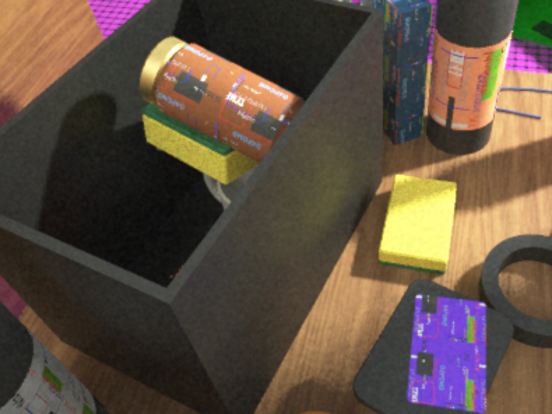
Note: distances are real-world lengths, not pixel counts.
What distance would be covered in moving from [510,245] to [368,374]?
21.1cm

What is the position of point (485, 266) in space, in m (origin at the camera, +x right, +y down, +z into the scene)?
(0.196, 0.056, 0.530)

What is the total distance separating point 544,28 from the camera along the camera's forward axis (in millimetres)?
1991

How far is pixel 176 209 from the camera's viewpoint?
0.653m

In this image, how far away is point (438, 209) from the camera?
57.7 cm

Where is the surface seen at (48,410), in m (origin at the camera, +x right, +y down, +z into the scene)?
(-0.152, 0.137, 0.416)

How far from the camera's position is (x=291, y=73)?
1.889ft

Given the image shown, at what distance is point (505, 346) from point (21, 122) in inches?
15.45

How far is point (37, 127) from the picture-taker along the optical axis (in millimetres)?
455

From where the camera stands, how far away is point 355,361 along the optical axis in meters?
0.518

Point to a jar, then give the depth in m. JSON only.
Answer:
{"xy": [217, 97], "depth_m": 0.436}

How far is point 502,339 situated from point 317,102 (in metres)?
0.224

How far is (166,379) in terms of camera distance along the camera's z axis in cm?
47.4

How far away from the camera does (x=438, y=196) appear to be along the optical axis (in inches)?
23.11

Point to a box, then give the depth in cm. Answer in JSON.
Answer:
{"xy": [400, 48], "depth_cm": 56.4}
